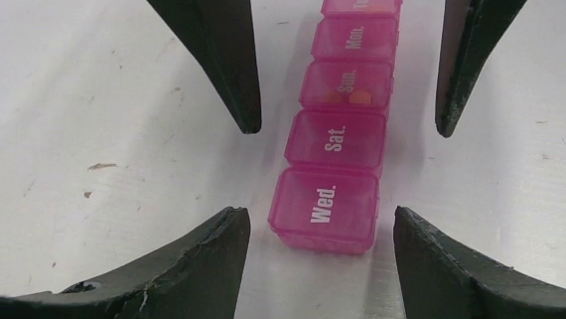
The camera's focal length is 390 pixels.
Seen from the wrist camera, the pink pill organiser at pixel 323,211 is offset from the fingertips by 0.2 centimetres to the right.
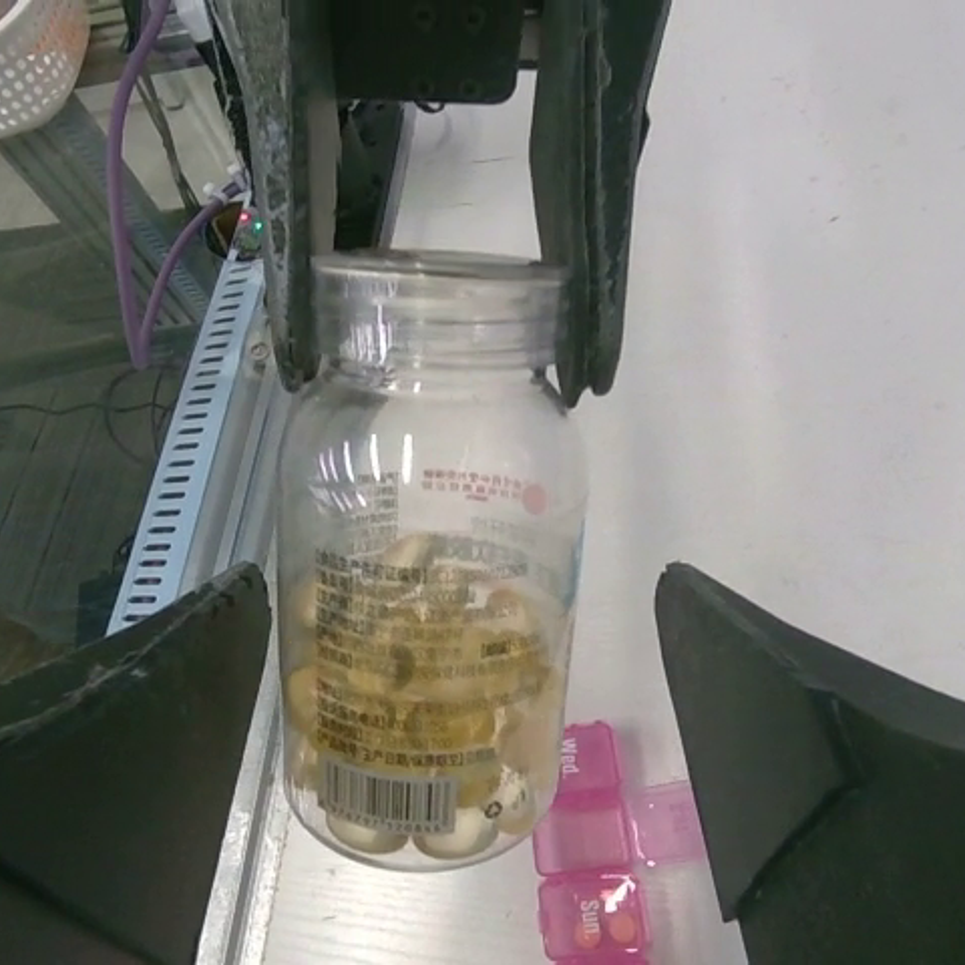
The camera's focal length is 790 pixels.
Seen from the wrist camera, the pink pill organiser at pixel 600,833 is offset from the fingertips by 5.2 centimetres to the right.
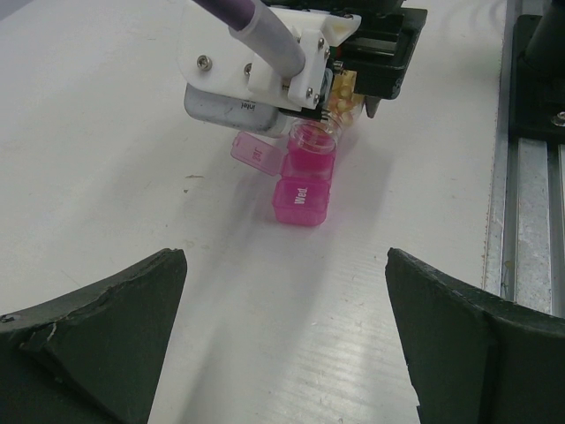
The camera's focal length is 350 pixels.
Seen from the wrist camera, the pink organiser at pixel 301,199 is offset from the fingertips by 1.2 centimetres to the right.
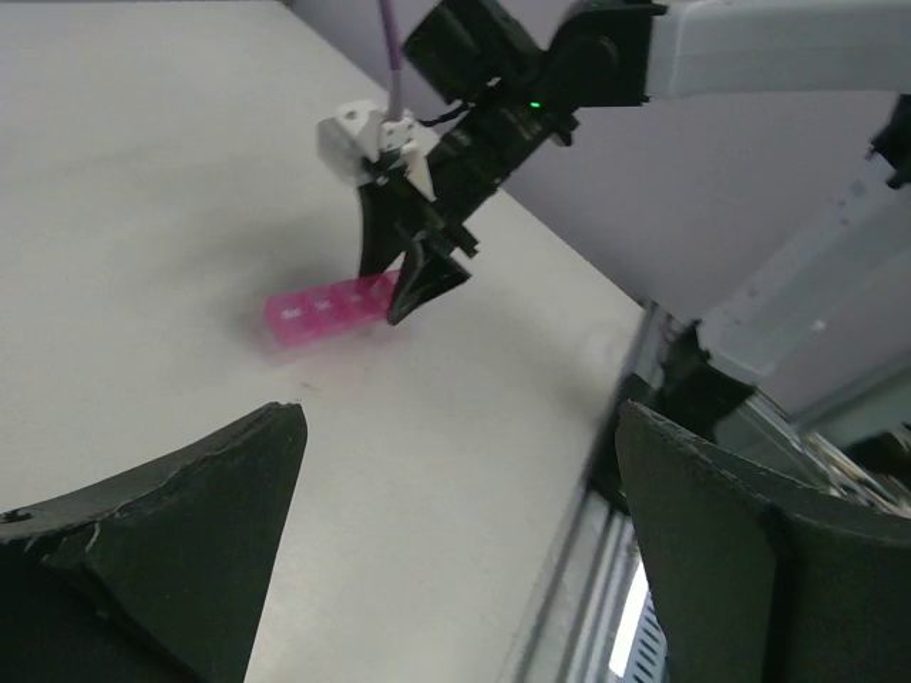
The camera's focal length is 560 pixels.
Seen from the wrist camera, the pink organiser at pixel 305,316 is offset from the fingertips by 11.8 centimetres to the left.
